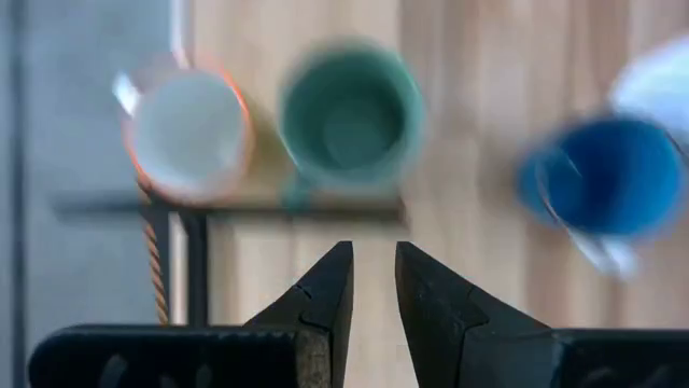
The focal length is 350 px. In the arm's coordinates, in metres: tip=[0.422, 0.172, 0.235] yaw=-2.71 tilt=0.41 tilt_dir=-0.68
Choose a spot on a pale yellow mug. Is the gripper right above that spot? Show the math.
Pale yellow mug: pixel (188, 129)
Going straight down, the gripper lands at: (404, 220)
Offset right in the image ≈ -0.129 m
Offset up in the image ≈ 0.065 m
Image right, in the arm's axes = (cos(yaw), sin(yaw)) = (cos(-2.71), sin(-2.71)) = (-0.908, -0.418)
Image up, in the arm's axes = (-sin(yaw), cos(yaw)) = (0.418, -0.908)
Move = offset right · image right + offset up · image up = -0.129 · (-0.908, -0.418) + 0.065 · (0.418, -0.908) = (0.144, -0.005) m
Goal = tip + move = (0.422, 0.172) + (0.144, -0.005) = (0.566, 0.167) m
Distance to move = √(0.144² + (-0.005)²) = 0.144 m
Lined up (within 0.02 m)? 0.144 ≥ 0.02, so no
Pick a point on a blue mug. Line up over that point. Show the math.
Blue mug: pixel (608, 178)
Going straight down, the gripper lands at: (404, 220)
Offset right in the image ≈ 0.166 m
Offset up in the image ≈ 0.036 m
Image right, in the arm's axes = (cos(yaw), sin(yaw)) = (cos(-2.71), sin(-2.71)) = (-0.908, -0.418)
Image up, in the arm's axes = (-sin(yaw), cos(yaw)) = (0.418, -0.908)
Move = offset right · image right + offset up · image up = 0.166 · (-0.908, -0.418) + 0.036 · (0.418, -0.908) = (-0.136, -0.102) m
Goal = tip + move = (0.422, 0.172) + (-0.136, -0.102) = (0.286, 0.070) m
Distance to move = √((-0.136)² + (-0.102)²) = 0.170 m
Lined up before the move (within 0.02 m)? 0.170 ≥ 0.02, so no
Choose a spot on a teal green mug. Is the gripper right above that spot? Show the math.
Teal green mug: pixel (350, 116)
Going straight down, the gripper lands at: (404, 220)
Offset right in the image ≈ -0.043 m
Offset up in the image ≈ 0.093 m
Image right, in the arm's axes = (cos(yaw), sin(yaw)) = (cos(-2.71), sin(-2.71)) = (-0.908, -0.418)
Image up, in the arm's axes = (-sin(yaw), cos(yaw)) = (0.418, -0.908)
Move = offset right · image right + offset up · image up = -0.043 · (-0.908, -0.418) + 0.093 · (0.418, -0.908) = (0.078, -0.066) m
Goal = tip + move = (0.422, 0.172) + (0.078, -0.066) = (0.500, 0.106) m
Distance to move = √(0.078² + (-0.066)²) = 0.102 m
Lined up (within 0.02 m)? 0.102 ≥ 0.02, so no
